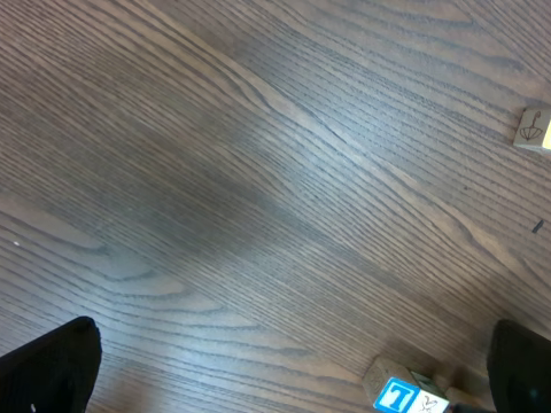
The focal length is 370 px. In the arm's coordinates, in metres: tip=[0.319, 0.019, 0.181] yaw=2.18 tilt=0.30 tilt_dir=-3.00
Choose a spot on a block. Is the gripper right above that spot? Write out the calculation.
Block: at (549, 133)
Spot straight below the gripper: (253, 205)
Gap right in the image ~ 0.213 m
Gap up in the image ~ 0.057 m
Image right, in the arm's axes = (cos(yaw), sin(yaw)) = (cos(2.18), sin(2.18)) = (-0.572, 0.820)
Image up, in the arm's axes = (-sin(yaw), cos(yaw)) = (-0.820, -0.572)
Move = gap right * image right + gap up * image up = 0.213 * (-0.572, 0.820) + 0.057 * (-0.820, -0.572) = (-0.169, 0.142) m
New position = tip + move = (0.319, 0.019) + (-0.169, 0.142) = (0.150, 0.161) m
Distance to move = sqrt((-0.169)**2 + 0.142**2) = 0.221 m
Lined up (within 0.02 m)? 0.221 >= 0.02, so no
